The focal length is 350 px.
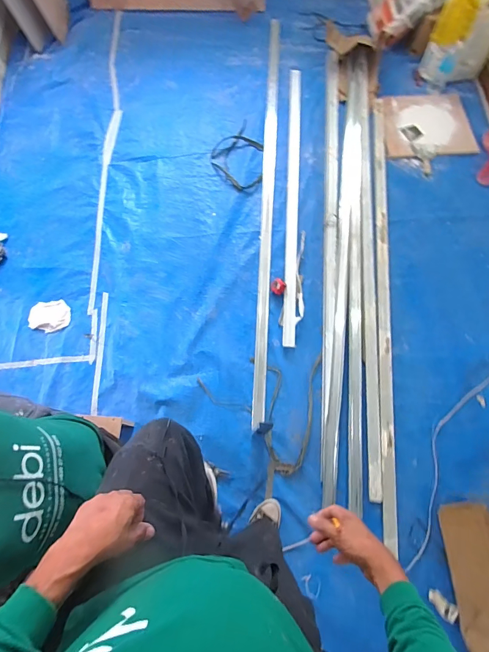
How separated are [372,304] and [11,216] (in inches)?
66.27

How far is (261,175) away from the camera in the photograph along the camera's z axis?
175.4 centimetres

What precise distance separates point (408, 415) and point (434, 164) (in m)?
1.328

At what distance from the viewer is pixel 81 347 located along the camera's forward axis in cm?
146.2

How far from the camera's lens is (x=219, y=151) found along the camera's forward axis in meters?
1.779

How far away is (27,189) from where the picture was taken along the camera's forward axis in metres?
1.633

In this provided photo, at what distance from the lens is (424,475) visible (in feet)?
4.399

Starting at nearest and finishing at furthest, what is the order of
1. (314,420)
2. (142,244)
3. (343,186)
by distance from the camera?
(314,420) → (142,244) → (343,186)

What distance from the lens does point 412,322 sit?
1.587 meters

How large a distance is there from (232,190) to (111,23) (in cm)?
128.0

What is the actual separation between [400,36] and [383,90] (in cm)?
27.1

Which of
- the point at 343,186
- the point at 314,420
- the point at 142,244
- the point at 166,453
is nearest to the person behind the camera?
the point at 166,453

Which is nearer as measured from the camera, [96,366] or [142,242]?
[96,366]

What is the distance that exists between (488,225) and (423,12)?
1.250 m

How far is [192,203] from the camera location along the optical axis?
1701 mm

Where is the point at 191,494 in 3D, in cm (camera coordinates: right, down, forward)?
(-11.0, 34.7, 71.6)

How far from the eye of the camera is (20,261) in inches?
61.55

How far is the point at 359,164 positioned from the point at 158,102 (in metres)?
1.104

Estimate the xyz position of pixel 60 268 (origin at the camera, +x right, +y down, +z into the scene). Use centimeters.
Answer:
(-83.3, -26.0, 157.4)

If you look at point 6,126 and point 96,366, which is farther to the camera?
point 6,126

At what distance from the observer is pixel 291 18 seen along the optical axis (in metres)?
2.074

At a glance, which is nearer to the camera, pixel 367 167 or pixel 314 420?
pixel 314 420

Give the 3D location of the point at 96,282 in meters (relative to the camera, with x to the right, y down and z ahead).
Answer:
(-0.658, -0.196, 1.547)
